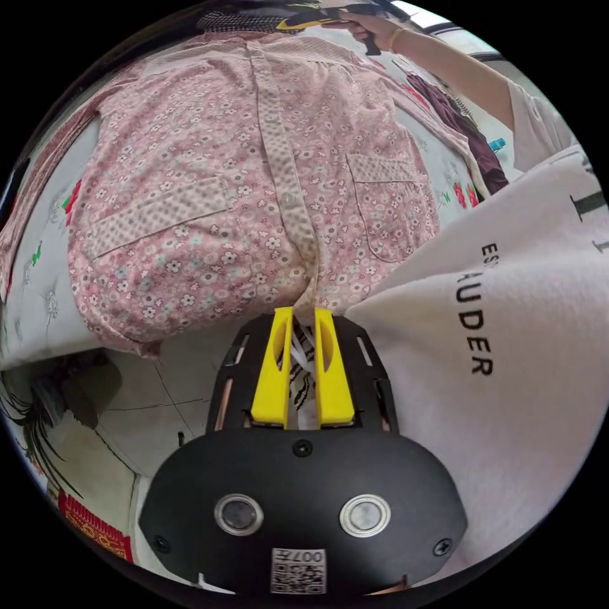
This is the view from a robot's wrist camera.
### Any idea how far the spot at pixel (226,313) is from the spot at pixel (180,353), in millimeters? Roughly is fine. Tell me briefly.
The distance is about 858 millimeters.

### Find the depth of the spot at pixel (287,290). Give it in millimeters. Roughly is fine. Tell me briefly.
177 millimeters or so.

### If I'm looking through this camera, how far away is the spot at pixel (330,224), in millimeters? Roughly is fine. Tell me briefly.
About 164 millimeters.

